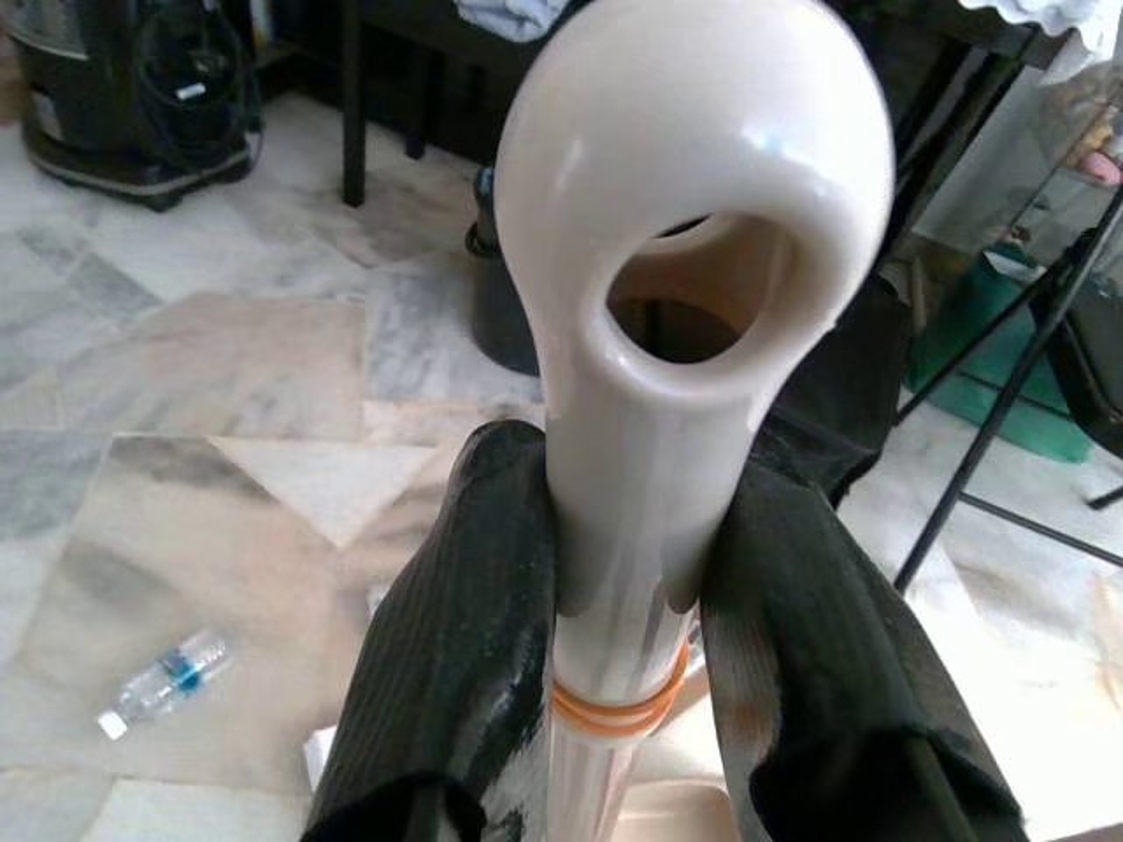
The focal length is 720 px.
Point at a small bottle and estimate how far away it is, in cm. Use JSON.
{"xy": [167, 676], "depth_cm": 71.0}
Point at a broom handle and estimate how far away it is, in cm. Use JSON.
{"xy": [693, 265], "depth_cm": 6.8}
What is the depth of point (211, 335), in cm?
103.3
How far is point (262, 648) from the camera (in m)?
0.772
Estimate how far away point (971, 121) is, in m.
1.077
